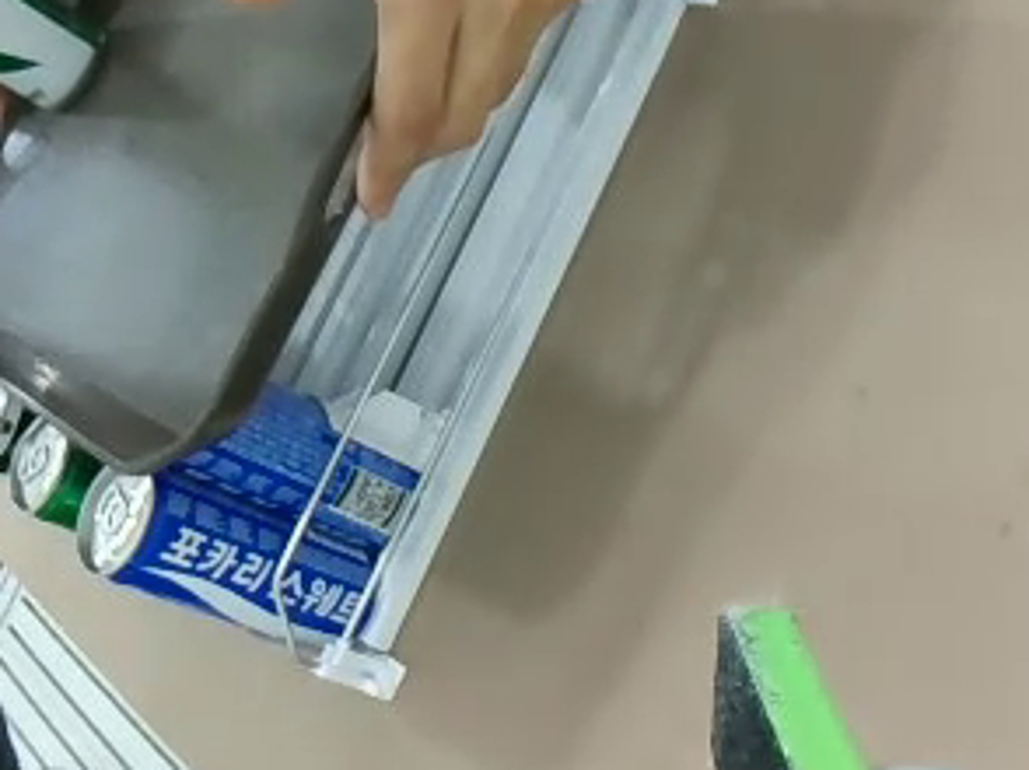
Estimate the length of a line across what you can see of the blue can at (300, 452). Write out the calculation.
Actual size ≈ 4.9 cm
Edges: (277, 512), (320, 404)
Apparent size = √((320 − 277)² + (512 − 404)²) = 116 px
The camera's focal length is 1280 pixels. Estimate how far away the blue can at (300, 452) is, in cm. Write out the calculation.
Depth = focal length × actual size / apparent size = 1280 × 4.9 / 116 = 54.1 cm
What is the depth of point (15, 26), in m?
0.599
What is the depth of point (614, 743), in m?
0.468
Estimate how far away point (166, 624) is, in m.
0.686
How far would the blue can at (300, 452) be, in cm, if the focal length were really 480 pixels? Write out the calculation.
Depth = focal length × actual size / apparent size = 480 × 4.9 / 116 = 20.3 cm
